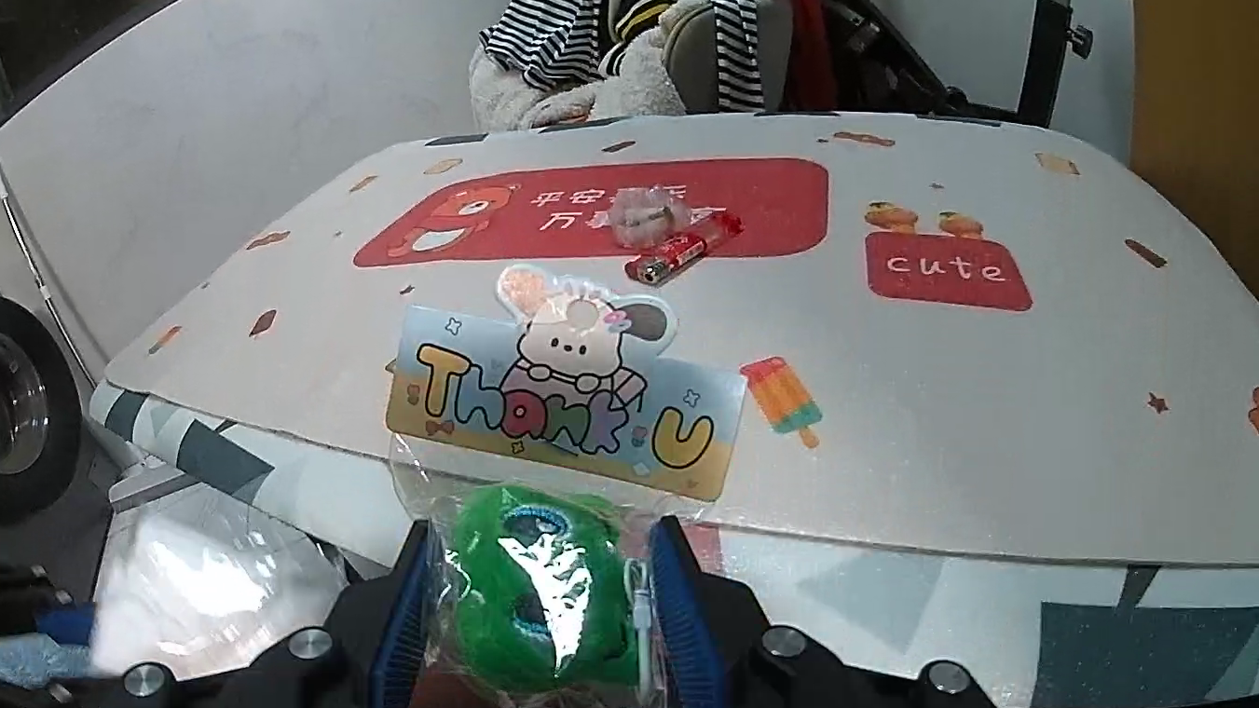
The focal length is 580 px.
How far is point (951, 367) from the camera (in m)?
0.198
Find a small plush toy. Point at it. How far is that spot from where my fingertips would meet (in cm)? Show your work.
Where the fingertips would meet: pixel (551, 552), depth ≈ 12.9 cm
Small plush toy: pixel (542, 614), depth ≈ 9.9 cm
Forward = object depth - fingertip depth = 9.9 - 12.9 = -3.0 cm
Right of the fingertips ≈ -0.2 cm
Down from the fingertips ≈ 0.4 cm
Total distance = √(forward² + right² + down²) = √((-3.0)² + (-0.2)² + 0.4²) = 3.0 cm
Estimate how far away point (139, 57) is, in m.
0.839
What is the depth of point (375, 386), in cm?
30.4
